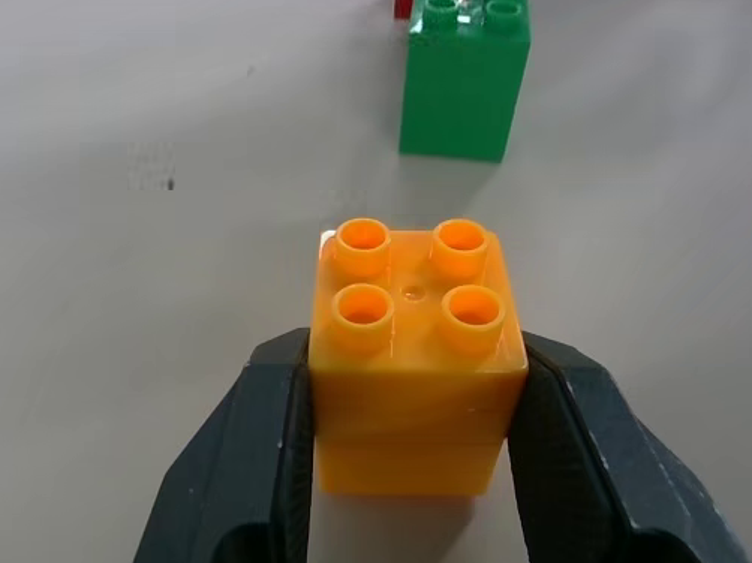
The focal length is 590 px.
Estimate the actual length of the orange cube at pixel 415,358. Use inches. 1.8in
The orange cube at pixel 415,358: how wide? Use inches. 1.2in
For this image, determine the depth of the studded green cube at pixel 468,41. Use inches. 6.3in
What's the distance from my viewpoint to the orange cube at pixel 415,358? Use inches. 3.3in
